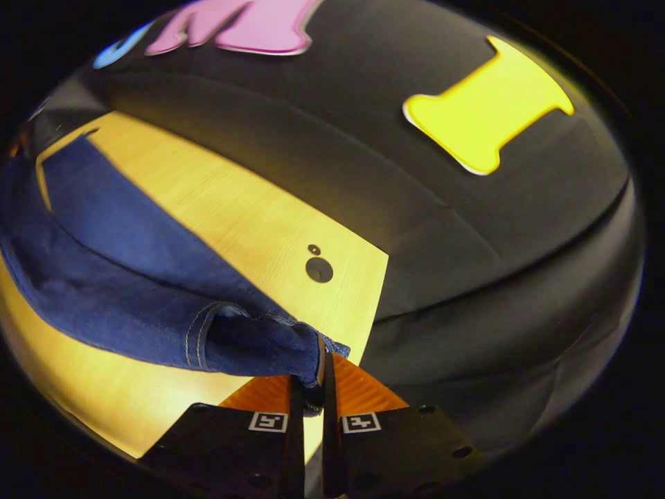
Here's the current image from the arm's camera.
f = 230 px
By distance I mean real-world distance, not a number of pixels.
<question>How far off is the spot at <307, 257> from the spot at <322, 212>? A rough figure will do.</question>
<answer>0.13 meters</answer>
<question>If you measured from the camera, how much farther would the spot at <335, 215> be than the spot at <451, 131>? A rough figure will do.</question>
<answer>0.26 meters</answer>
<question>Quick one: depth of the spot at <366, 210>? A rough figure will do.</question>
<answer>0.43 meters</answer>
